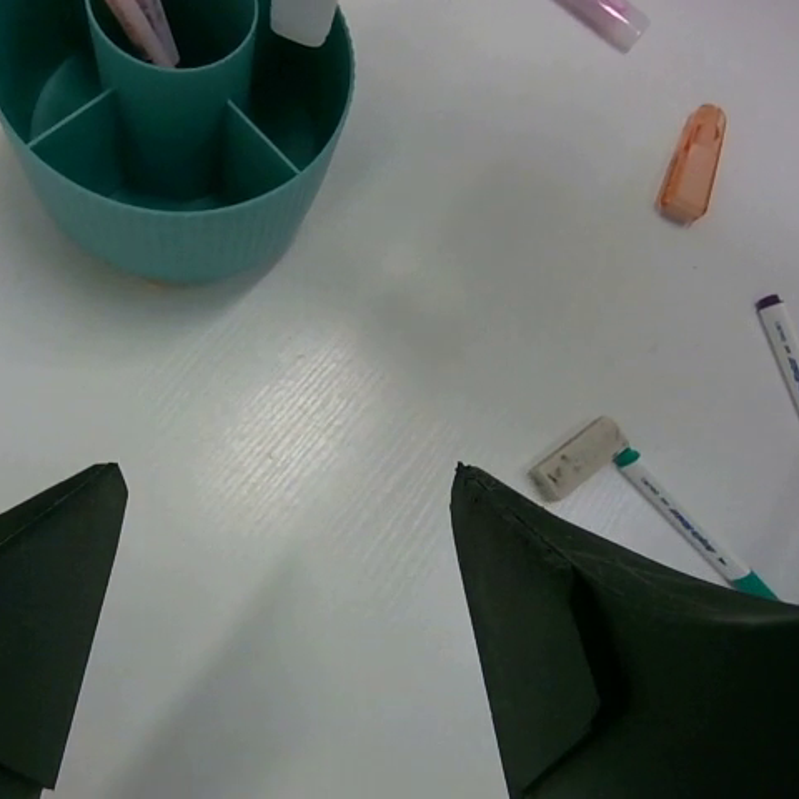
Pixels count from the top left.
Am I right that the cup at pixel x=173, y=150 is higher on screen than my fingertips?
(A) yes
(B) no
(A) yes

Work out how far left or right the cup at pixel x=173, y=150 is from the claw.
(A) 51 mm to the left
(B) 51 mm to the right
(A) 51 mm to the left

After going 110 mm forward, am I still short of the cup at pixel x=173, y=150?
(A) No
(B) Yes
(B) Yes

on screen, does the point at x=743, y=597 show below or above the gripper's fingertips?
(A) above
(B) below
(B) below

